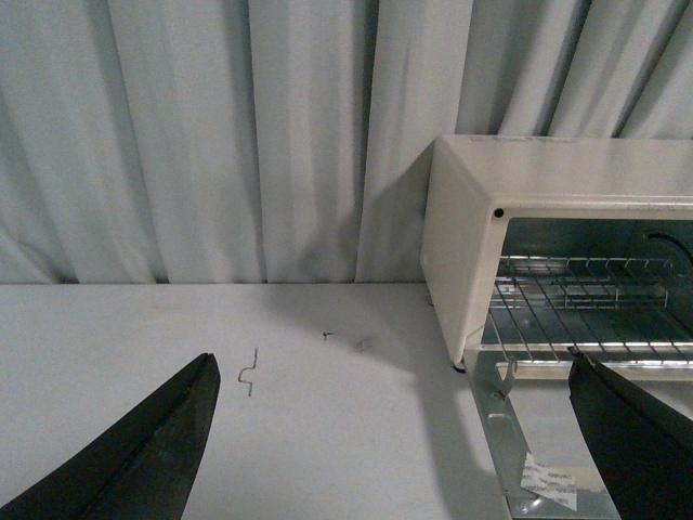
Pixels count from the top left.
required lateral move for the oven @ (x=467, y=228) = right
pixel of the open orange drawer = no open orange drawer visible
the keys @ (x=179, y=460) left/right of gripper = not visible
